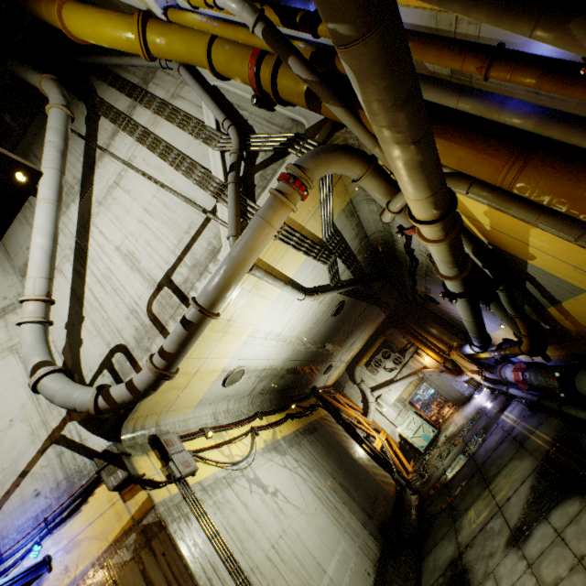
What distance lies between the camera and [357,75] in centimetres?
242

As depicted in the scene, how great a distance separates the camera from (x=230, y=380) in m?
9.01

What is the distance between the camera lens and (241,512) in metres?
6.88

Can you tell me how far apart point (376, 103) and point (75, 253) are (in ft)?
30.0

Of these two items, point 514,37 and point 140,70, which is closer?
point 514,37

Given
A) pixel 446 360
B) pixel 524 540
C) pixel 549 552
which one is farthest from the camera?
pixel 446 360

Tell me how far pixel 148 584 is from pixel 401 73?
8.04 metres

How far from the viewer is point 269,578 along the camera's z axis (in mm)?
5957

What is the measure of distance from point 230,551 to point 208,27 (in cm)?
1067

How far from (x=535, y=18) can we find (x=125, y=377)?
8.09 meters

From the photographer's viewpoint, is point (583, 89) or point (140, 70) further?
point (140, 70)

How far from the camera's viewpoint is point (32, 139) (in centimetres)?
1120

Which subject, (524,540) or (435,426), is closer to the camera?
(524,540)

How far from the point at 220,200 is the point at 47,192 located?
474cm

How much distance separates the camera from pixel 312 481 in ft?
32.1

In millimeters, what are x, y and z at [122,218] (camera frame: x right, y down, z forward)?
(-4617, -2018, 7922)

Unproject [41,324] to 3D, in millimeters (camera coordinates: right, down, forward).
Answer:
(-5663, 712, 6602)

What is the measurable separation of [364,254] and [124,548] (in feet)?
33.6

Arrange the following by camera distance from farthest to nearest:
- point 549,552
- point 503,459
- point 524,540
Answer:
point 503,459 → point 524,540 → point 549,552

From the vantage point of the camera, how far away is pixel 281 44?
4.29 metres

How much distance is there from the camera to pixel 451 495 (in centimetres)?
1010

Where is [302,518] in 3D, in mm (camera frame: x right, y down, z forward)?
(262, 6156, 7992)

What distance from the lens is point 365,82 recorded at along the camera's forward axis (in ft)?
8.04
